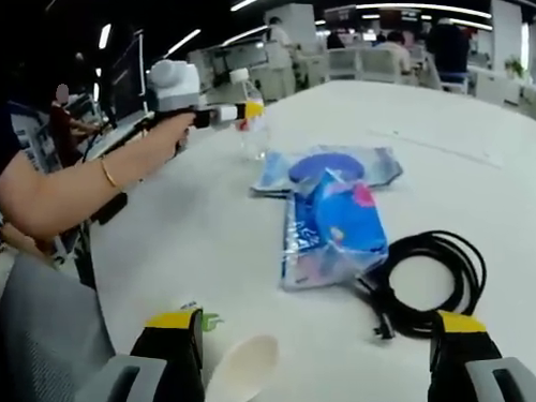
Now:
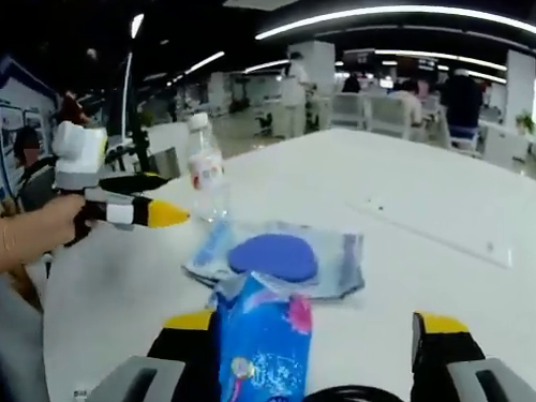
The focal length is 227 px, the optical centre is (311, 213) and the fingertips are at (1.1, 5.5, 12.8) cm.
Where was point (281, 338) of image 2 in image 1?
[356, 212]
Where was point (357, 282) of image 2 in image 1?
[398, 170]
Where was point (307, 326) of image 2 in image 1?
[371, 203]
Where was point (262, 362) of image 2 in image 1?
[349, 228]
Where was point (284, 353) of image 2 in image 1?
[363, 219]
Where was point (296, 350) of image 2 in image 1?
[371, 216]
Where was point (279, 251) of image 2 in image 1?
[330, 163]
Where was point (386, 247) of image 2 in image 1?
[408, 155]
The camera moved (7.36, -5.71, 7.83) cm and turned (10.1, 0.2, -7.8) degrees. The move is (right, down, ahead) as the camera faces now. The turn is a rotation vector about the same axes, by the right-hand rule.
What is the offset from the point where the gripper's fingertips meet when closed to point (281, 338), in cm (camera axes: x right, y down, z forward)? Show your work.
Match in image 1: (356, 212)
Lens distortion: too large to triangulate
Estimated depth ≈ 17.1 cm
Right of the camera ≈ -2.5 cm
Down from the camera ≈ 10.6 cm
Offset = (right, down, depth) - fingertips = (-2.5, 10.6, 17.1) - (1.1, 5.5, 12.8) = (-3.6, 5.1, 4.3) cm
Is that point where the fingertips would close? no
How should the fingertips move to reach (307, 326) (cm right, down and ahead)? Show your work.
Match in image 1: (371, 203)
Lens distortion: too large to triangulate
Estimated depth ≈ 18.4 cm
Right of the camera ≈ -0.4 cm
Down from the camera ≈ 10.1 cm
Offset = (right, down, depth) - fingertips = (-0.4, 10.1, 18.4) - (1.1, 5.5, 12.8) = (-1.5, 4.6, 5.6) cm
Is that point where the fingertips would close? no
